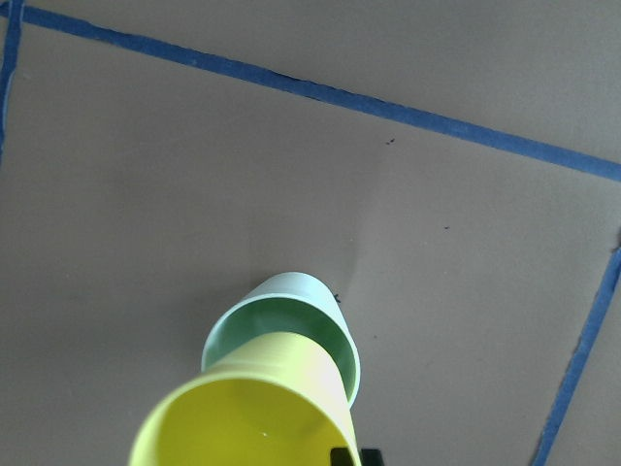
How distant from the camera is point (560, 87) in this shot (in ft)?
0.87

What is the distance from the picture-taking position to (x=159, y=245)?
0.958 feet

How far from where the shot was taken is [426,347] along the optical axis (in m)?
0.30

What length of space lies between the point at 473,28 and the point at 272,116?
12.9 centimetres

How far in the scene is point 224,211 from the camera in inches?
11.28

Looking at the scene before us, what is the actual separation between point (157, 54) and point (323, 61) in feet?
0.33

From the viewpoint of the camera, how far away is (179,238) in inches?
11.44

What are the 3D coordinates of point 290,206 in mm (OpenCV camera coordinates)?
(-13, -16, 284)

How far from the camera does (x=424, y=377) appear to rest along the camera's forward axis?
0.30 meters

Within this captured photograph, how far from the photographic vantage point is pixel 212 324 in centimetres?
29.9

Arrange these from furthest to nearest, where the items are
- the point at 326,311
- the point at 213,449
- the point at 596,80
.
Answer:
1. the point at 596,80
2. the point at 326,311
3. the point at 213,449

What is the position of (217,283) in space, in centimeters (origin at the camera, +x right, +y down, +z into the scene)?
(-6.2, 3.4, 29.5)

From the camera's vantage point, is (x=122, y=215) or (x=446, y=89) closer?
(x=446, y=89)

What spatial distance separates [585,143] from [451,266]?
0.357ft

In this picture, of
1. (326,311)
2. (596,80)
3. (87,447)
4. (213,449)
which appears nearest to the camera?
(213,449)

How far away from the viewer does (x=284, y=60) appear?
0.885 ft

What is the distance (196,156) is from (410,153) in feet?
0.44

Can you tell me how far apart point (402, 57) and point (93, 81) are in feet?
0.62

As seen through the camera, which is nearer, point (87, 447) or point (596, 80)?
point (596, 80)

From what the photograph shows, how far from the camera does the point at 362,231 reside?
0.28 meters

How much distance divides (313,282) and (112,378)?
161 millimetres

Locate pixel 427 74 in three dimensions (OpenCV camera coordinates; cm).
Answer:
(6.9, -9.4, 26.8)
